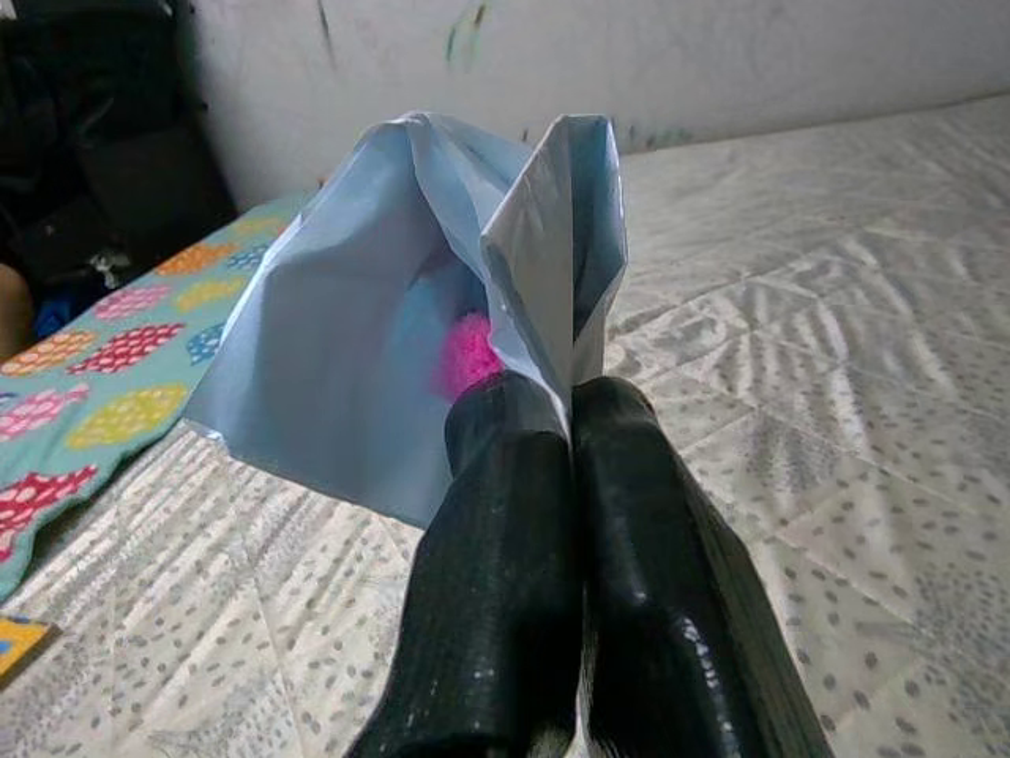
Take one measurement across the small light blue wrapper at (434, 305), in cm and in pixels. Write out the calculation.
Real size ≈ 7.0 cm
Endpoints: (338, 498), (515, 144)
Size in the image = √((515 − 338)² + (498 − 144)²) = 396 px
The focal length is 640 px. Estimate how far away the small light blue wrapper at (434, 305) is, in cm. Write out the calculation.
Depth = focal length × real size ÷ size in the image = 640 × 7.0 ÷ 396 = 11.3 cm
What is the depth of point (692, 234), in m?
0.847
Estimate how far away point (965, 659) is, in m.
0.311
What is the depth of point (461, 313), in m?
0.123
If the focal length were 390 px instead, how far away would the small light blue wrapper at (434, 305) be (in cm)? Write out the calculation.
Depth = focal length × real size ÷ size in the image = 390 × 7.0 ÷ 396 = 6.9 cm
